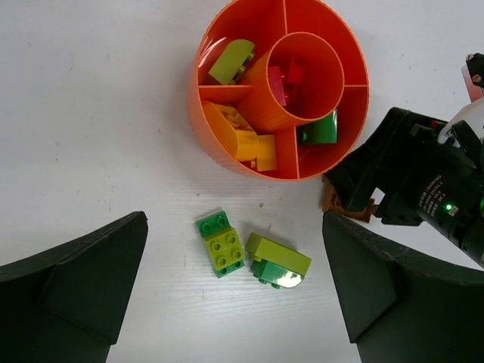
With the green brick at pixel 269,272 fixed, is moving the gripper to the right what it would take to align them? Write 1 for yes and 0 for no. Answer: 1
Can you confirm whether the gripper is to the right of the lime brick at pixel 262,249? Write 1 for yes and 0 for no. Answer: 0
